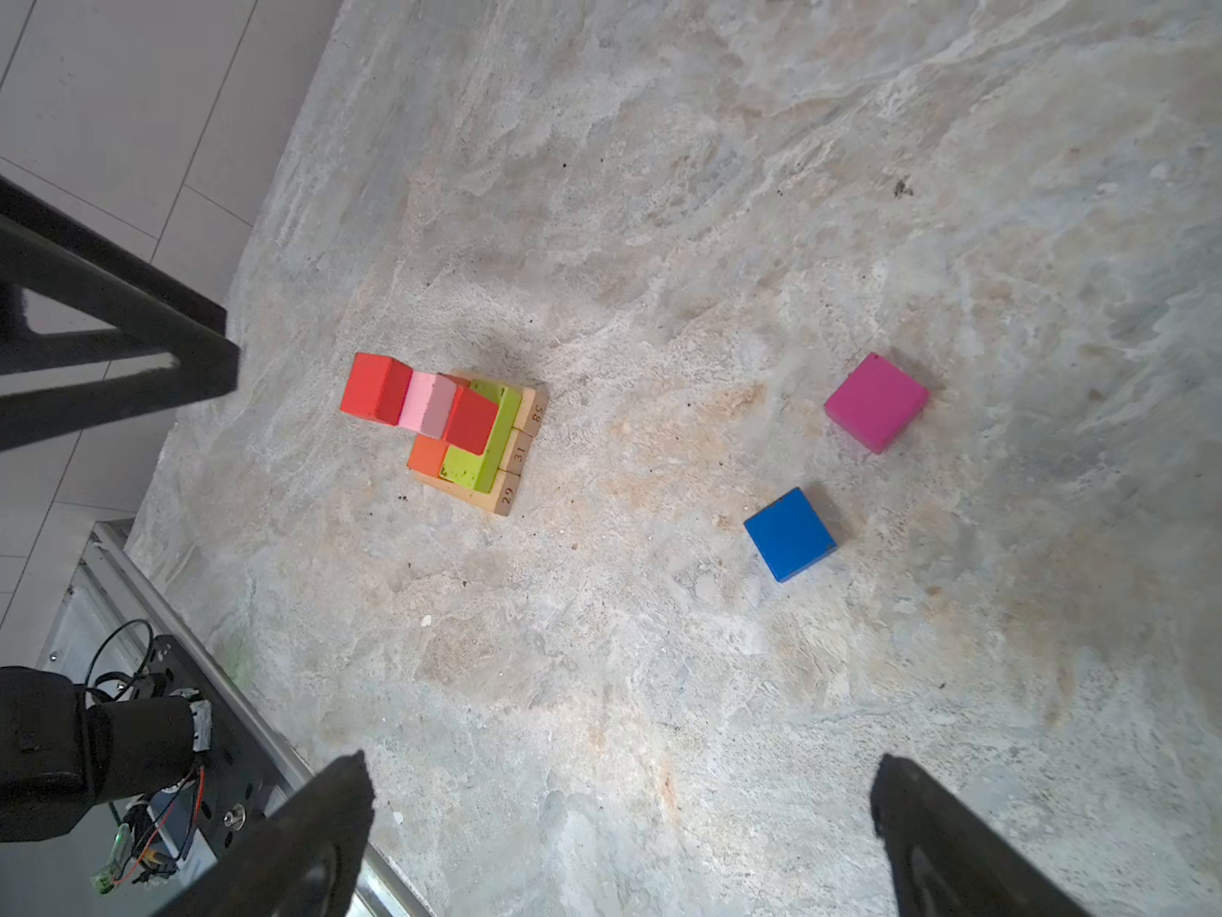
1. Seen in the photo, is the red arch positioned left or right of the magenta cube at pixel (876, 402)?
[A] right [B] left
[B]
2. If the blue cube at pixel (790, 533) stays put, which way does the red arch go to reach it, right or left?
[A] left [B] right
[B]
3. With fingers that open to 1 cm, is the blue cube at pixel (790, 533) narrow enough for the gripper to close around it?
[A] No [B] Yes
[A]
